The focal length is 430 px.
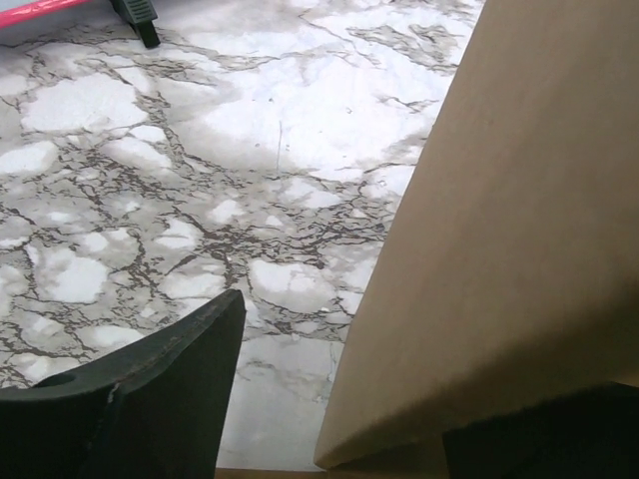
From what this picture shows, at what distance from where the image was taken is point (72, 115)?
231 millimetres

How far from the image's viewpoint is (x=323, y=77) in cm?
25.3

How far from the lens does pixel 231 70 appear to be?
0.25 m

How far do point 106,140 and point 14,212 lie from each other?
2.07 inches

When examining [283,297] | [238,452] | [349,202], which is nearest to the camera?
[238,452]

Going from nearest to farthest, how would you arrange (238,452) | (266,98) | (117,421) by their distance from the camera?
1. (117,421)
2. (238,452)
3. (266,98)

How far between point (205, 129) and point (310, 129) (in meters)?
0.06

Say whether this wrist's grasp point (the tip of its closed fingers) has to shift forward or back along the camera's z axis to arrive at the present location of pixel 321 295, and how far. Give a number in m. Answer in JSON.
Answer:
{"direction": "forward", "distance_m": 0.046}

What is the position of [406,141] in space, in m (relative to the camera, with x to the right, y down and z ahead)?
(0.049, -0.054, 0.236)

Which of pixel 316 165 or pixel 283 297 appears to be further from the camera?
pixel 316 165

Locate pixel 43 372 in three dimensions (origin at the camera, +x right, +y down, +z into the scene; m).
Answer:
(-0.108, 0.052, 0.176)

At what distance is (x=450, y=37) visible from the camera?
0.28m

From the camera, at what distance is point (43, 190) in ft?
0.69

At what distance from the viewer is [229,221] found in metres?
0.21

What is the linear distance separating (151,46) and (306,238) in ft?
0.48

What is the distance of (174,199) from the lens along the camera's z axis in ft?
0.70

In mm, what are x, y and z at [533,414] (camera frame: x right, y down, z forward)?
(30, 24, 57)

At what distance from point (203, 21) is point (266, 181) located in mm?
120

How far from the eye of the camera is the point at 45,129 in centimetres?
22.6

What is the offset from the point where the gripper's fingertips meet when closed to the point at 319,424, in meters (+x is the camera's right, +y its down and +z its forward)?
(-0.004, 0.053, 0.022)

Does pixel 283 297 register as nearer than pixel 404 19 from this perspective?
Yes

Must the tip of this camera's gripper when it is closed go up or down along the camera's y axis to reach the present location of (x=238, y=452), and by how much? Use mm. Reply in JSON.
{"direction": "down", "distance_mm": 61}

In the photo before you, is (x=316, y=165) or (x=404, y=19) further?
(x=404, y=19)

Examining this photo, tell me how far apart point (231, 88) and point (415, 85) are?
4.22 inches

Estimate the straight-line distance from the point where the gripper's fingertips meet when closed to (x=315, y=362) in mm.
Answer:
46

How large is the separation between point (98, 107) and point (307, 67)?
11.4 centimetres

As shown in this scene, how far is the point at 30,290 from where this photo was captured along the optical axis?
0.19 meters
